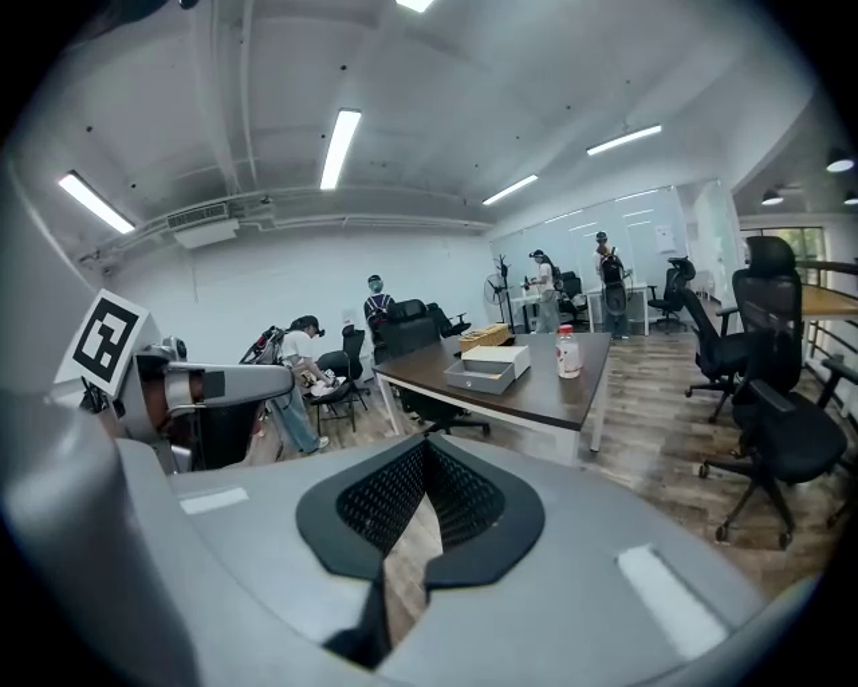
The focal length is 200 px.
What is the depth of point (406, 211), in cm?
356.6
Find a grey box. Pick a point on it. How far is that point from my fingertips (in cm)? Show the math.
Where the fingertips would meet: at (417, 431), depth ~ 10.7 cm
Grey box: at (465, 377), depth ~ 69.6 cm
Forward = object depth - fingertip depth = 69.6 - 10.7 = 58.9 cm
Right of the fingertips ~ 13.2 cm
Down from the fingertips ~ 9.2 cm
Total distance = sqrt(forward**2 + right**2 + down**2) = sqrt(58.9**2 + 13.2**2 + 9.2**2) = 61.1 cm
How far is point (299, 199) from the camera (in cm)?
252.9
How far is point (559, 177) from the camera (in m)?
3.049
